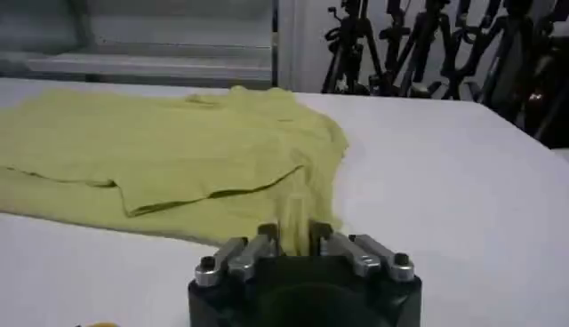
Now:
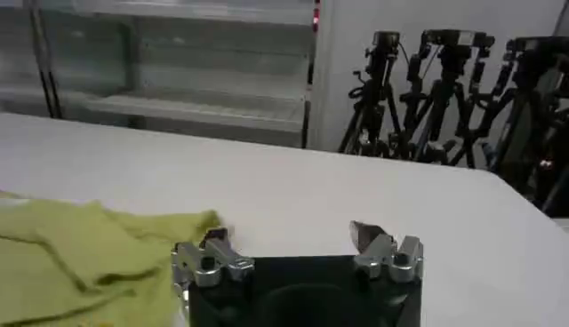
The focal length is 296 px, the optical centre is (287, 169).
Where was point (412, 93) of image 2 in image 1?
[394, 28]
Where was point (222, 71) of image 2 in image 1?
[184, 19]
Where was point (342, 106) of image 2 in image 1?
[320, 52]
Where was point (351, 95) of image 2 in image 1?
[328, 37]
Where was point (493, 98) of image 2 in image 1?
[482, 30]
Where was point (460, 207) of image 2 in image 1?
[442, 141]
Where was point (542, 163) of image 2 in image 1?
[532, 97]
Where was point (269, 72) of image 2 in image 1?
[236, 17]
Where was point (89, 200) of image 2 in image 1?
out of view
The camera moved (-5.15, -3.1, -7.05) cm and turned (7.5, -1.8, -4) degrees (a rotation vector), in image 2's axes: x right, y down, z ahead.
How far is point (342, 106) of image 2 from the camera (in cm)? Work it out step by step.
Same point in image 1: (320, 52)
Lens distortion: small
Corrected for the turn = (320, 52) rotated by (-7.5, 1.8, 4) degrees = (334, 97)
Disparity in y = 97 - 106 = -9 px, too small to triangulate
Depth ≈ 149.6 cm
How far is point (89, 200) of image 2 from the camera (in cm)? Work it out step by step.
Same point in image 1: out of view, so can't triangulate
Depth ≈ 39.7 cm
